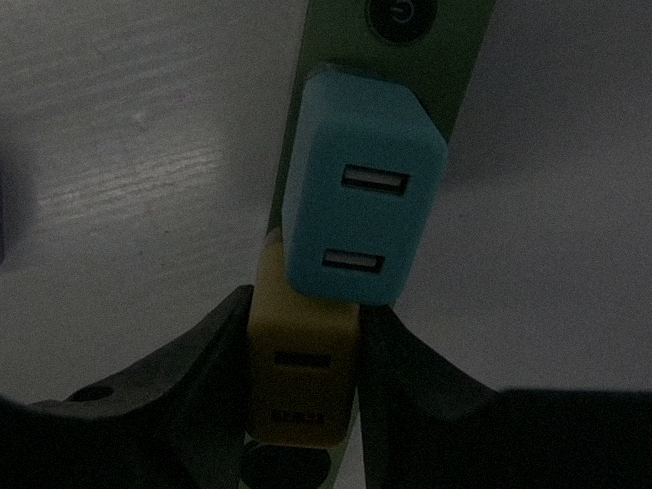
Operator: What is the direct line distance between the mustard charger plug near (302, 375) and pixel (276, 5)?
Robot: Approx. 10.5 cm.
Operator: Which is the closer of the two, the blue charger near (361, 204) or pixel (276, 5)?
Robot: The blue charger near (361, 204).
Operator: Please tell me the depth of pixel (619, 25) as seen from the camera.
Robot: Approx. 15.1 cm.
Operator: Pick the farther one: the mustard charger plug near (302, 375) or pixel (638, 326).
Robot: Pixel (638, 326).
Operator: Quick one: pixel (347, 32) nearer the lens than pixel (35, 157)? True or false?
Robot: True.
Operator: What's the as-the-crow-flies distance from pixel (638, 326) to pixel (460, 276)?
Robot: Approx. 8.4 cm.
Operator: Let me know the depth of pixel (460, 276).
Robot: Approx. 19.3 cm.
